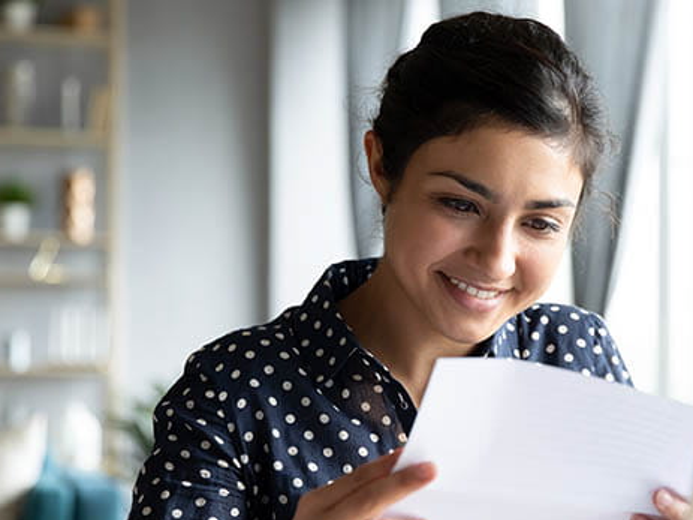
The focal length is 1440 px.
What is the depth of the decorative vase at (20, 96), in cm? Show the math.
Edge pixels: (21, 59), (19, 125)
True span ≈ 26.1 cm
Apparent span = √((21 - 19)² + (125 - 59)²) = 66 px
Distance = focal length · true span / apparent span = 1440 · 26.1 / 66 = 569.5 cm
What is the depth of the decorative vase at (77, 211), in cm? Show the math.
Edge pixels: (79, 166), (79, 245)
True span ≈ 31.2 cm
Apparent span = 245 - 166 = 79 px
Distance = focal length · true span / apparent span = 1440 · 31.2 / 79 = 568.7 cm
